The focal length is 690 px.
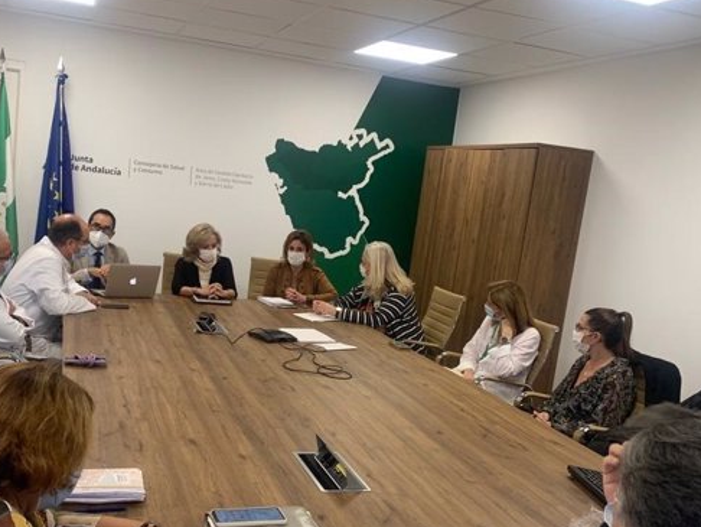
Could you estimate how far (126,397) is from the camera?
8.18 feet

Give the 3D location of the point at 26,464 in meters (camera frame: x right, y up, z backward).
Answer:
(-0.54, -0.33, -1.11)

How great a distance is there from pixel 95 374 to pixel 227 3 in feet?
9.02

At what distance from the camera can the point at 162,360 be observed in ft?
10.1

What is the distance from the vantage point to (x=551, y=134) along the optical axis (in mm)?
5730

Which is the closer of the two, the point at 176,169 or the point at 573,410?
the point at 573,410

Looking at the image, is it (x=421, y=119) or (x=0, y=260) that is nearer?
(x=0, y=260)

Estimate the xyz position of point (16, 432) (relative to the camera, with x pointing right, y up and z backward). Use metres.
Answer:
(-0.56, -0.28, -1.11)

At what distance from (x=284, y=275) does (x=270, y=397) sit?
102 inches

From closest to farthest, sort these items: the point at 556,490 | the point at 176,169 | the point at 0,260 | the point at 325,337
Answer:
the point at 556,490 → the point at 0,260 → the point at 325,337 → the point at 176,169

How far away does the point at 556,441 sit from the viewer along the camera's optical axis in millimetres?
2612

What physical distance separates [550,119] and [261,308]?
2.86 metres

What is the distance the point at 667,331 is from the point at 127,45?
467cm

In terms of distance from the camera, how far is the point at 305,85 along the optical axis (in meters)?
6.44

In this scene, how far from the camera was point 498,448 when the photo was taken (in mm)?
2462

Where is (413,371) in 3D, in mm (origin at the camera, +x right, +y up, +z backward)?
(313, -545, -3448)

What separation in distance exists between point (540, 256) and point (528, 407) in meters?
1.57

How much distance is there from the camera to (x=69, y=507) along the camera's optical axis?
5.33ft

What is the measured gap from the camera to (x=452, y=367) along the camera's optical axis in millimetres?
5156

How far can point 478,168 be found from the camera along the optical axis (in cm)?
584

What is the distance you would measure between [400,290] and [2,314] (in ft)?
8.31

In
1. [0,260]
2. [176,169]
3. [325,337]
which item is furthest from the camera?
[176,169]

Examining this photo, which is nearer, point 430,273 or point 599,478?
point 599,478
